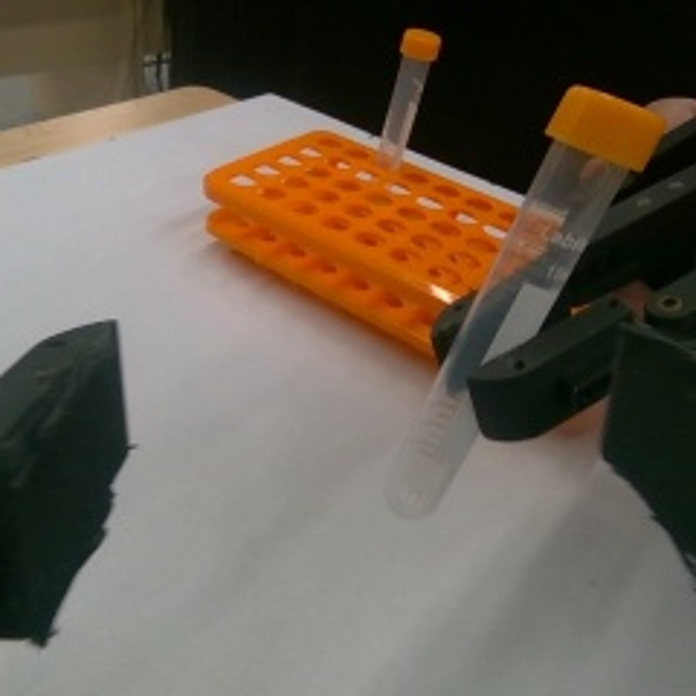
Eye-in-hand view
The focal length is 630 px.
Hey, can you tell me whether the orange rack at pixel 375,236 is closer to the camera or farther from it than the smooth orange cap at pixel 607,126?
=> farther
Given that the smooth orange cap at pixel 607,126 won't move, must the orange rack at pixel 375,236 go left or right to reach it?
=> right
